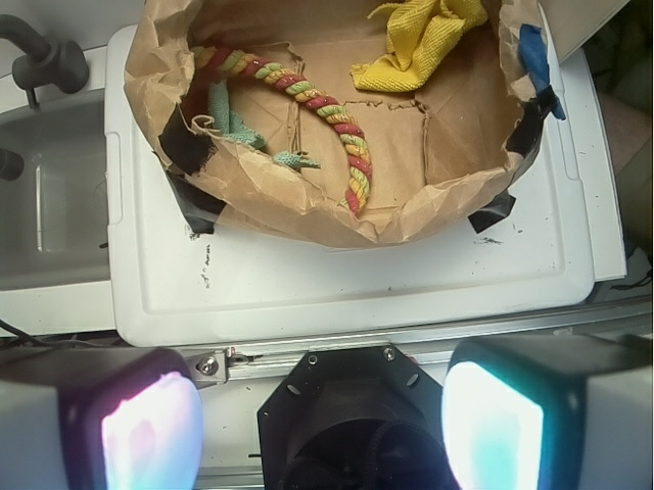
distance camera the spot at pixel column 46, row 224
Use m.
Around 0.366 metres.
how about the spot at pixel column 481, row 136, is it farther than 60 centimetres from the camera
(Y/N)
N.
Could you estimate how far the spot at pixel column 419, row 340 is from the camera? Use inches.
10.8 inches, roughly.
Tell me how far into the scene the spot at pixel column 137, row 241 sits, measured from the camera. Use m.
It's roughly 0.285 metres from the lens.
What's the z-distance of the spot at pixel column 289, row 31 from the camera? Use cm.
About 29.1 centimetres from the camera.
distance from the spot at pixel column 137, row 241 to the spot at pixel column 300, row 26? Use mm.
About 236 millimetres.
